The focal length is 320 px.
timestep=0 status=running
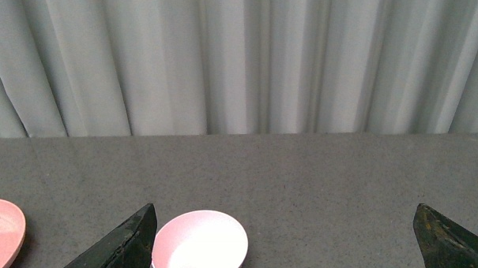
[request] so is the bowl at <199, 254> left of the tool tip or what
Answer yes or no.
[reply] Yes
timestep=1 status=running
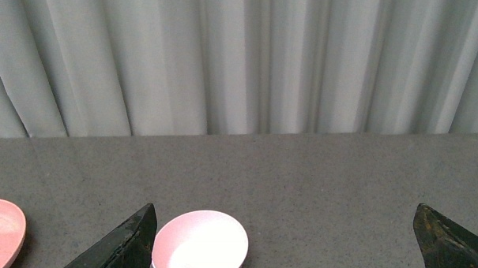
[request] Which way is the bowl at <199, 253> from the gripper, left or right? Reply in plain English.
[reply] Compared with the jaws, the bowl at <199, 253> is off to the left.
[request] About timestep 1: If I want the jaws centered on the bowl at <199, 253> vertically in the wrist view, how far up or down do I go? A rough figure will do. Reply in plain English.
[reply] In the gripper frame, the vertical correction needed to align with the bowl at <199, 253> is 0.29 m down.
